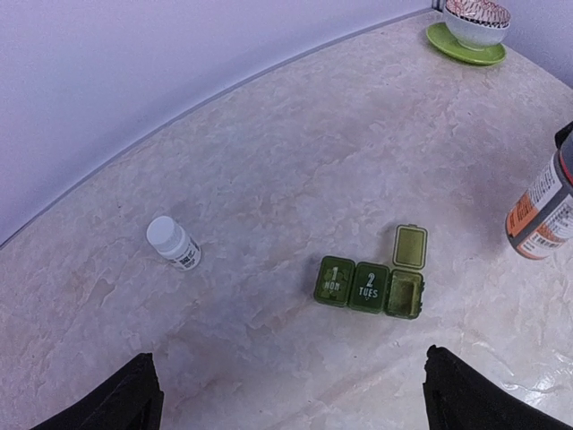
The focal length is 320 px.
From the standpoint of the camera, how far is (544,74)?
1.296 feet

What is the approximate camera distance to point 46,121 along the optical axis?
34.3cm

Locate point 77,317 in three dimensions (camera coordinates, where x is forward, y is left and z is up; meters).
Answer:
(0.290, 0.237, -0.115)

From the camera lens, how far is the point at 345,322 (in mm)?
255

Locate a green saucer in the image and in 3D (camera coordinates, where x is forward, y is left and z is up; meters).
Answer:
(464,52), at (0.433, -0.301, 0.278)

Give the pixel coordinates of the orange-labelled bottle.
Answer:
[543, 215]

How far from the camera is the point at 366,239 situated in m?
0.292

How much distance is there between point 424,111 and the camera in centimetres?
37.3

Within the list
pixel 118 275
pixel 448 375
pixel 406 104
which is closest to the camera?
pixel 448 375

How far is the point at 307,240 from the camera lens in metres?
0.302

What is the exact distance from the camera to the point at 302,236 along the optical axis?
305 mm

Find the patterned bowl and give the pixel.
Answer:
(476, 16)

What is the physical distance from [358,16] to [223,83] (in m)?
0.297

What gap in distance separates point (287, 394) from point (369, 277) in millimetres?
117

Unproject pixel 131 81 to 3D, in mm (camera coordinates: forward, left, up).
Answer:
(389, 225, 192)

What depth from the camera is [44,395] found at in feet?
0.795

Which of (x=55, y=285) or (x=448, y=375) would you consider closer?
(x=448, y=375)

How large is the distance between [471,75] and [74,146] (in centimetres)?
62.1

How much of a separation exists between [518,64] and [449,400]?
0.593m
